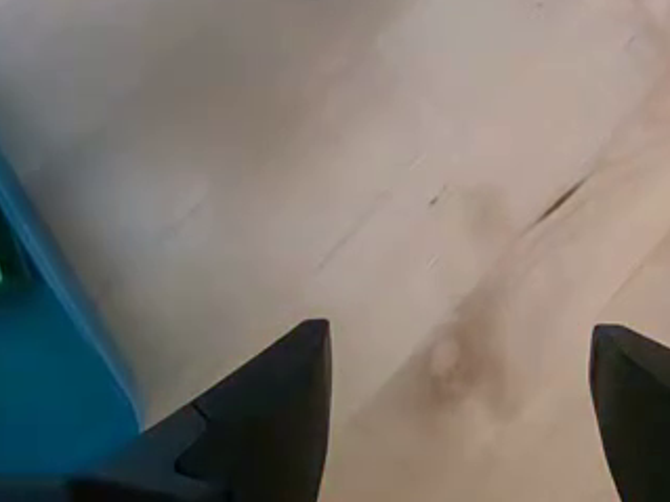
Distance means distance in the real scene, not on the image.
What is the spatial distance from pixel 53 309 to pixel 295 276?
0.083m

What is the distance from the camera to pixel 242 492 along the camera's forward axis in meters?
0.064

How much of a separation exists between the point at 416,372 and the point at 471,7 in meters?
0.148

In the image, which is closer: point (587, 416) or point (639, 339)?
point (639, 339)

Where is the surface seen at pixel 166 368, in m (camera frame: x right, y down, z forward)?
(-0.059, 0.041, 0.244)

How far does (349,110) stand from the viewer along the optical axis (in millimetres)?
261

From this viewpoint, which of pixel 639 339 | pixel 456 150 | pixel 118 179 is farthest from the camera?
pixel 456 150

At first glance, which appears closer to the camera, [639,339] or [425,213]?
[639,339]

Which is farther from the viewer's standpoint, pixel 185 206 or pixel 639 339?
pixel 185 206

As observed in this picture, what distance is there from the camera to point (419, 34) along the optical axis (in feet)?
0.876

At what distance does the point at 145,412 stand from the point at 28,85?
0.399ft

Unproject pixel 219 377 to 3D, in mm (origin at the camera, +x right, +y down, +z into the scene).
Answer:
(-41, 45, 247)

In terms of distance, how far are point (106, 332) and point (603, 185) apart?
0.201m

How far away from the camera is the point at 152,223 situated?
0.810 ft

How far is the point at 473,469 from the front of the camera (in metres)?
0.259

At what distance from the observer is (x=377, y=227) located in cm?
26.0

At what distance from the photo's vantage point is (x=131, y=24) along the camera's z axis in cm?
25.0

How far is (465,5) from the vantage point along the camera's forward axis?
0.271m

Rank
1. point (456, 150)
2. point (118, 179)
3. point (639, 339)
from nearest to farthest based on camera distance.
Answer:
point (639, 339), point (118, 179), point (456, 150)

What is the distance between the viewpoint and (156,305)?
0.805ft

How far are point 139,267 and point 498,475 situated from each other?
156 mm

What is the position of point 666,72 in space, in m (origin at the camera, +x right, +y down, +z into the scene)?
(0.144, -0.078, 0.284)

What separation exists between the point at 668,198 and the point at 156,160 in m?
0.209
